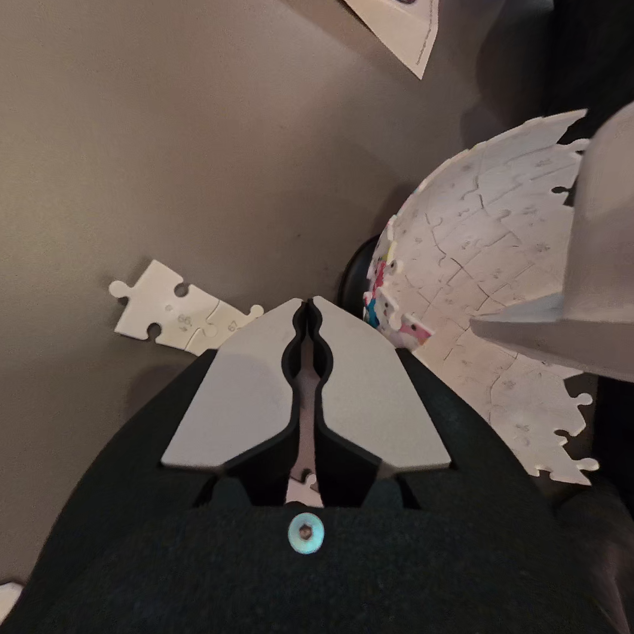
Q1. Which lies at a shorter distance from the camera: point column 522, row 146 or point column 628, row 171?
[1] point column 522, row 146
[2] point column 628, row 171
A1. [2]

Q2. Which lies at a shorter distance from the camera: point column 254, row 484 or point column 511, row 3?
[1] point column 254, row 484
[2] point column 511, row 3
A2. [1]

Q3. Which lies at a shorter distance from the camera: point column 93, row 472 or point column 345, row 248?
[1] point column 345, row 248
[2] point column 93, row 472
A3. [2]

